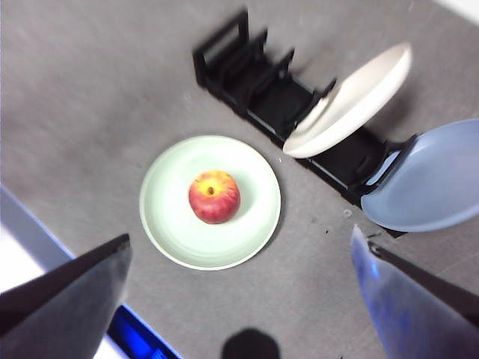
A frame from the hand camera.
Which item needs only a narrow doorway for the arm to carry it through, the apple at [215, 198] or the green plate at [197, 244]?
The apple

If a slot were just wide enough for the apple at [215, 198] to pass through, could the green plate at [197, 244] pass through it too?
No

